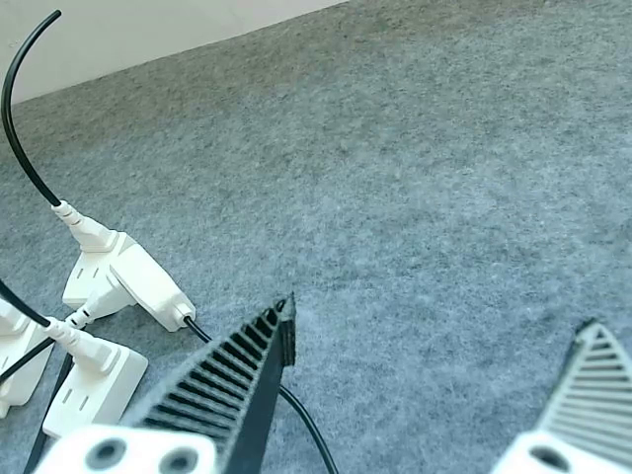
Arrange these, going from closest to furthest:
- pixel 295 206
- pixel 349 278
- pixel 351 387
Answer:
1. pixel 351 387
2. pixel 349 278
3. pixel 295 206

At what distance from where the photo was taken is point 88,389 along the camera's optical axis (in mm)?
213

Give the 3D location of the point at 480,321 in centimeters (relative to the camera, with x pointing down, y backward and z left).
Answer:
(3.6, -19.9, -7.4)

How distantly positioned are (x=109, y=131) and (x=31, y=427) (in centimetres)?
24.7

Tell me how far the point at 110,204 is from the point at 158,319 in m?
0.133

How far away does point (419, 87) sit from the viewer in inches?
12.01

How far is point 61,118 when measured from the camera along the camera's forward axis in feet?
1.390

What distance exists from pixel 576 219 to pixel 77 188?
1.116 ft

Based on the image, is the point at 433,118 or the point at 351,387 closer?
the point at 351,387

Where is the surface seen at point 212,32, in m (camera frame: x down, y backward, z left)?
(-0.198, -0.427, 0.098)

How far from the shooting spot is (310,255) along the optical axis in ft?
0.810

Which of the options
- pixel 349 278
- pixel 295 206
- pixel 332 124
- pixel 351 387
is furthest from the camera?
pixel 332 124

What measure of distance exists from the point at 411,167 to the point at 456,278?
80 millimetres

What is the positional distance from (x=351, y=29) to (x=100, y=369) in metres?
0.316

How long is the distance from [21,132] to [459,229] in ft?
1.387

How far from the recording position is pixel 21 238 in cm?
33.1

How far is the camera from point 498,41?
0.311 metres

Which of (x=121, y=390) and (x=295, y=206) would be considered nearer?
(x=121, y=390)

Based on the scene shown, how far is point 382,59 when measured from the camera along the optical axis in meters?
0.336

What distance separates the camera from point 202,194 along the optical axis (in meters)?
0.303

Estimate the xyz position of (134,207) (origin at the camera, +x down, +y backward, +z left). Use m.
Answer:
(-0.022, -0.315, 0.127)

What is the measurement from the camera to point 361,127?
29.8 cm
